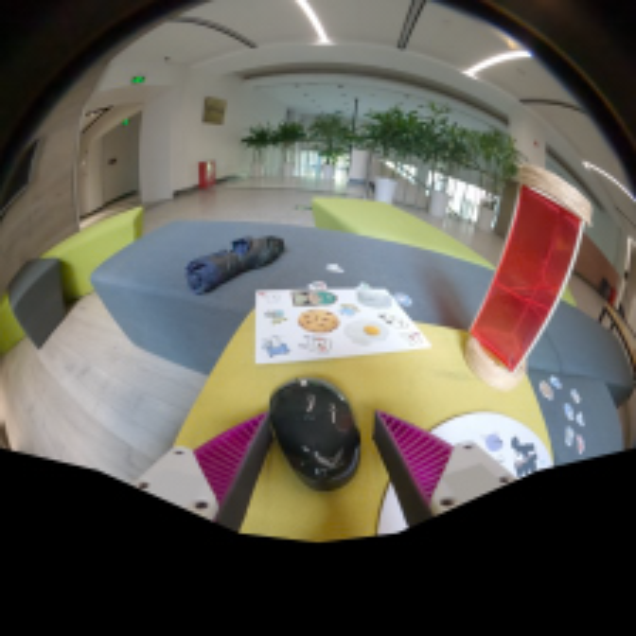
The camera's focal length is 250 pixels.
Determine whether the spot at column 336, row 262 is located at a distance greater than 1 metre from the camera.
No
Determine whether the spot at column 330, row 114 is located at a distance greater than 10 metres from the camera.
No
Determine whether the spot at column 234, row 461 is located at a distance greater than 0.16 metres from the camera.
No
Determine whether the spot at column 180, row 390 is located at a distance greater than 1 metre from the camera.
No
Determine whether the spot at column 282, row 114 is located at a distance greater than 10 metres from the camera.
No
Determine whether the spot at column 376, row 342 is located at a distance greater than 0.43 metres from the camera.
No
